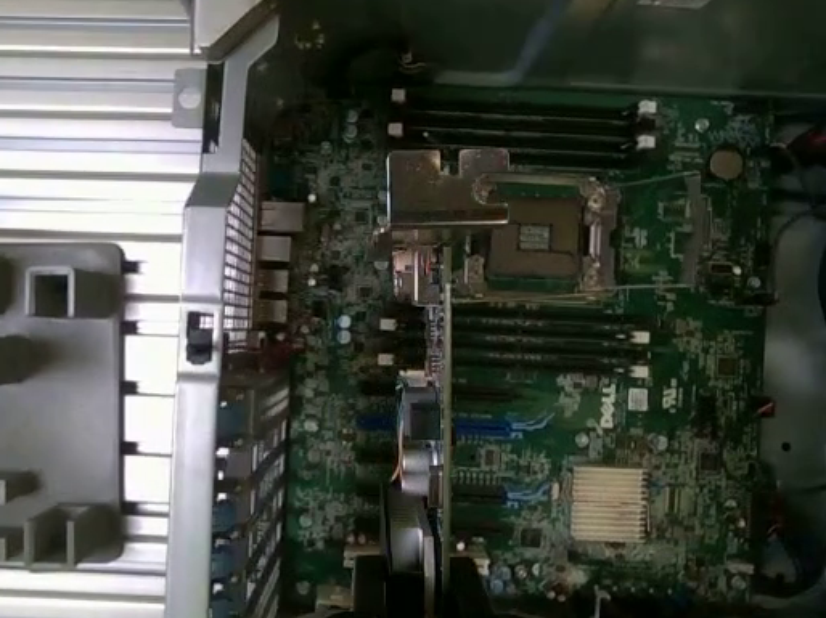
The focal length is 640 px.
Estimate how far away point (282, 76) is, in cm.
29.2
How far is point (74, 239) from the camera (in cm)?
40.9
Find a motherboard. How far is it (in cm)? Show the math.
Position in the image: (611, 294)
Edge pixels: (519, 92), (525, 596)
Apparent span = sqrt((525 - 519)^2 + (596 - 92)^2) = 504 px
Physical span: about 30.5 cm
Depth = focal length * physical span / apparent span = 640 * 30.5 / 504 = 38.7 cm
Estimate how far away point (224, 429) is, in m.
0.244
